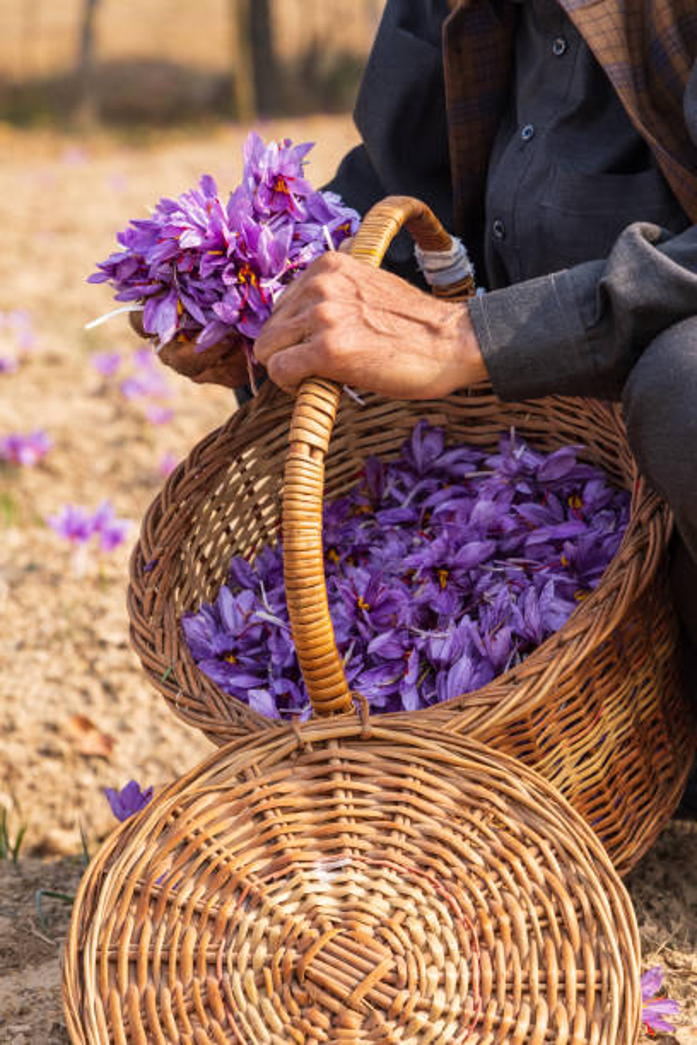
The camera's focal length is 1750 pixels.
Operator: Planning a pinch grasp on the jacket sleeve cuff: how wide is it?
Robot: approximately 0.073 m
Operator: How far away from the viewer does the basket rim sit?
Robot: approximately 1.004 m
